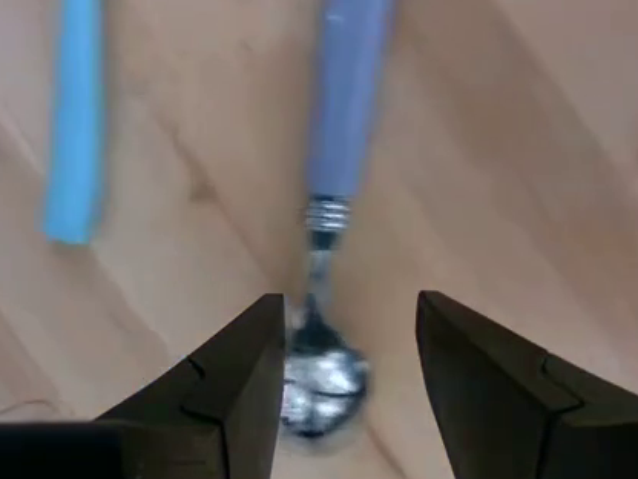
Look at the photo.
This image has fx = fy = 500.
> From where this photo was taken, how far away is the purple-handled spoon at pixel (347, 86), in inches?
4.7
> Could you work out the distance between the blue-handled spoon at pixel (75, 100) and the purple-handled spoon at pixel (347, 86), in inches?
3.0
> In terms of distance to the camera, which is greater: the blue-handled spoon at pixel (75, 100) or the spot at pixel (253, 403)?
blue-handled spoon at pixel (75, 100)
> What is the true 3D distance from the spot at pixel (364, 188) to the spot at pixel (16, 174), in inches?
4.4
